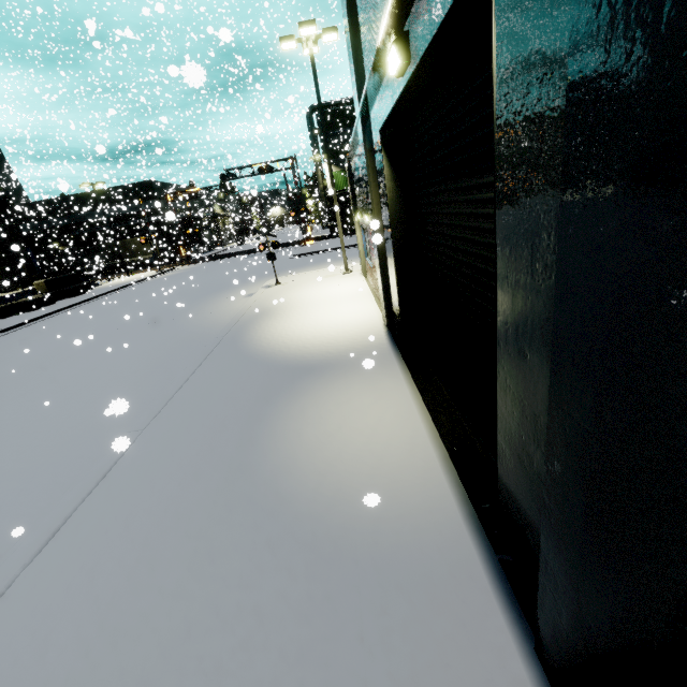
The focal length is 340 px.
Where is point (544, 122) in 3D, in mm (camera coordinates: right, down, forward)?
(1002, -1098, 1710)

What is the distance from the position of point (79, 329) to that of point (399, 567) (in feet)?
65.8

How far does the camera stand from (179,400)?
23.5 ft

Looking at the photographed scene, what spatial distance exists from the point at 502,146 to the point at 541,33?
0.57 meters

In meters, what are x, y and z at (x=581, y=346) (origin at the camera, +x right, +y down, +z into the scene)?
(0.96, 0.01, 1.39)

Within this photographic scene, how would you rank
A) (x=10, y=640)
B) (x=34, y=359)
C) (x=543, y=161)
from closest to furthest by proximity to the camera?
(x=543, y=161), (x=10, y=640), (x=34, y=359)

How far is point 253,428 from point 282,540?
2.35 m

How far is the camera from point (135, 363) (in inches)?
425

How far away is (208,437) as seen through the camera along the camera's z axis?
18.7ft

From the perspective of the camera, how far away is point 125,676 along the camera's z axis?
2.72 m

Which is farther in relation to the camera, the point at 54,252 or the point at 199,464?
the point at 54,252

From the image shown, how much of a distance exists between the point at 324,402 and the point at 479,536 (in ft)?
11.0

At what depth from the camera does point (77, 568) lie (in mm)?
3734

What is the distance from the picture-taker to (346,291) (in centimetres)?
1402

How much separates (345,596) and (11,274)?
3730 cm

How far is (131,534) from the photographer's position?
13.3 ft

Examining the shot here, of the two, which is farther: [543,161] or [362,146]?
[362,146]

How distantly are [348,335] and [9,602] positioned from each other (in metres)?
7.25

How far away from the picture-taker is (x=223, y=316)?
1475cm

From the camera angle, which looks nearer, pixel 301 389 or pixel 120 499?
pixel 120 499

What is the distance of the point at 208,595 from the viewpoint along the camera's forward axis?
320 centimetres

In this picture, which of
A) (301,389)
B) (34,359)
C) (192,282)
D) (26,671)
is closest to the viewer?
(26,671)

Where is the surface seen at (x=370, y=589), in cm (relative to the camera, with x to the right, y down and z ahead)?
(24, 216, 301)
